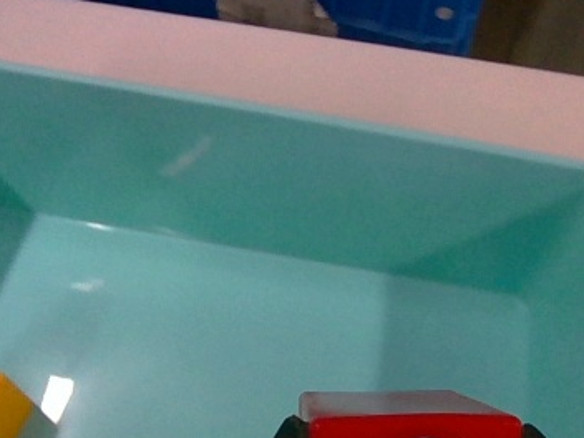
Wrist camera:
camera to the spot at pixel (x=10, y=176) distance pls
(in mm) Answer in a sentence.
The camera is separated from the spot at pixel (x=10, y=176) by 338 mm.

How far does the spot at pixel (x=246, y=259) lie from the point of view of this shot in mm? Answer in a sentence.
As far as I can tell, the spot at pixel (x=246, y=259) is 349 mm from the camera.

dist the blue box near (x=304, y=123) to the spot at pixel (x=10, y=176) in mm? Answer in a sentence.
The distance of the blue box near (x=304, y=123) from the spot at pixel (x=10, y=176) is about 155 mm.

